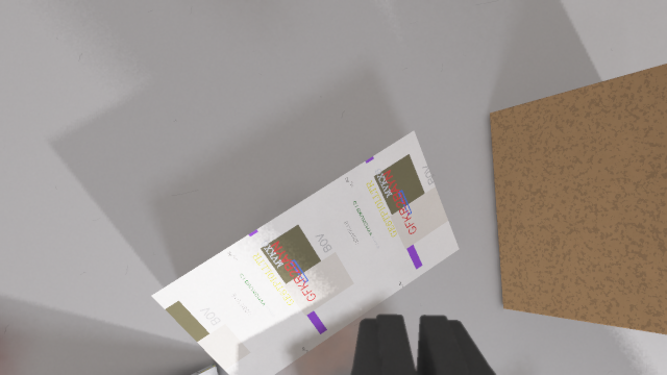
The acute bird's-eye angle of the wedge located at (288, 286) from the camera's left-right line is 33°.
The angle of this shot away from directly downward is 7°.
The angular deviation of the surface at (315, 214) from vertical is 58°.
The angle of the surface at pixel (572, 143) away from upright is 28°.
